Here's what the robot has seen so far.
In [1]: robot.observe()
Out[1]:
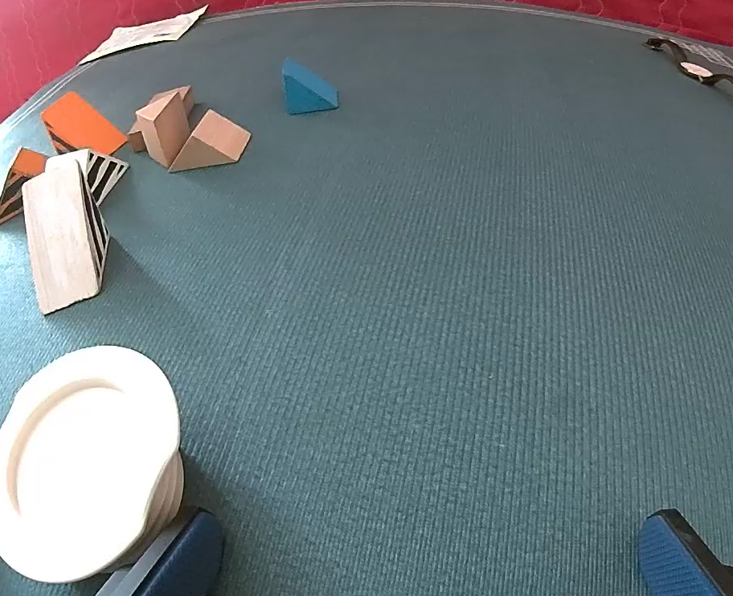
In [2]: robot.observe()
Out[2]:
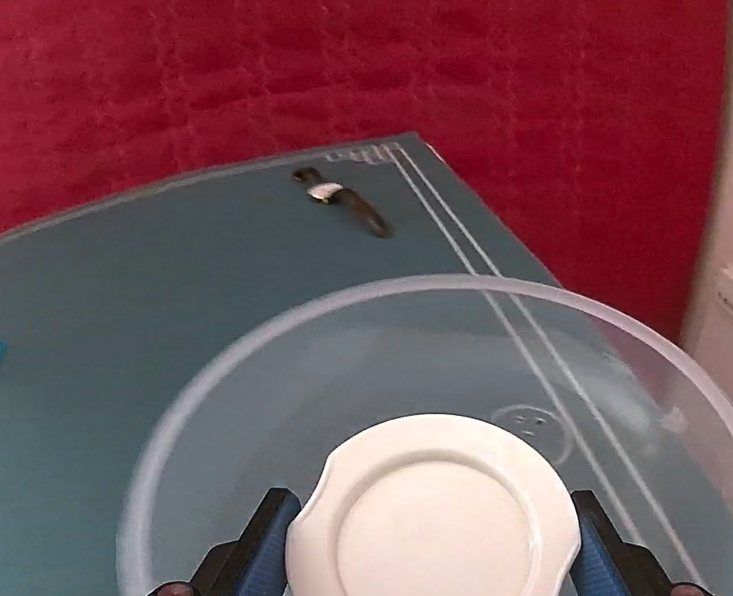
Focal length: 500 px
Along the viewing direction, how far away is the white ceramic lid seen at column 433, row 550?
The white ceramic lid seen at column 433, row 550 sits about 98mm away.
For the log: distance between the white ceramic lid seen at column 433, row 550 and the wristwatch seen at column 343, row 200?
About 341mm.
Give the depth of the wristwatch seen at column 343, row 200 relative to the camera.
408mm or so.
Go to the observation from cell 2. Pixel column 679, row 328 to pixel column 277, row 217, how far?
I get 780mm.
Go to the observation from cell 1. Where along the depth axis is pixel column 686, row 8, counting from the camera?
It's roughly 413mm from the lens.
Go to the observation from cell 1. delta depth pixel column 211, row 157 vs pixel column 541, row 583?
The gap is 138mm.
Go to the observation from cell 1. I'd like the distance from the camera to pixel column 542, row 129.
Roughly 239mm from the viewpoint.
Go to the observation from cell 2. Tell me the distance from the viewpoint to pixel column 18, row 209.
It's roughly 563mm from the lens.
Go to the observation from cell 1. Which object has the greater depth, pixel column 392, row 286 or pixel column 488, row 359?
Farther: pixel column 392, row 286
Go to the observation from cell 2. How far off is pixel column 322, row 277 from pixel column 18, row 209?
About 535mm, straight-line.
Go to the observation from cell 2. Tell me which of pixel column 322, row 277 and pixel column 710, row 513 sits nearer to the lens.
Pixel column 710, row 513 is nearer.
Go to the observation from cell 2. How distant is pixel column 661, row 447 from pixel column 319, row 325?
Approximately 158mm.
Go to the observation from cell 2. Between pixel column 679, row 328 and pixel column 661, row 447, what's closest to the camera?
It's pixel column 661, row 447.
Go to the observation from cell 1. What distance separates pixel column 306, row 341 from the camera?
Maybe 148mm.
